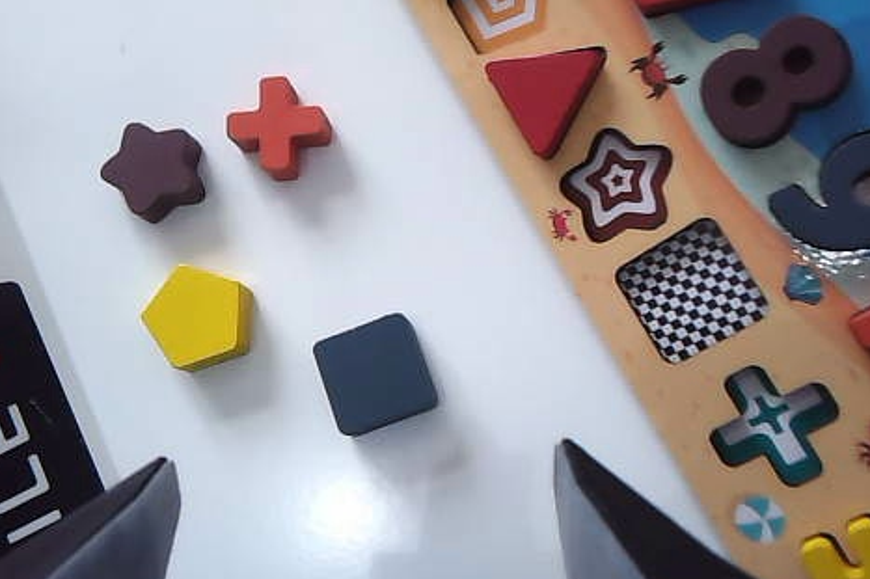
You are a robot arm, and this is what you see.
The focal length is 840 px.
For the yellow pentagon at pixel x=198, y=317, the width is 3.5 centimeters.
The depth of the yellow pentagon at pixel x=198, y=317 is 27.7 centimeters.
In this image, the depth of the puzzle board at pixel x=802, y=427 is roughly 24.2 centimeters.
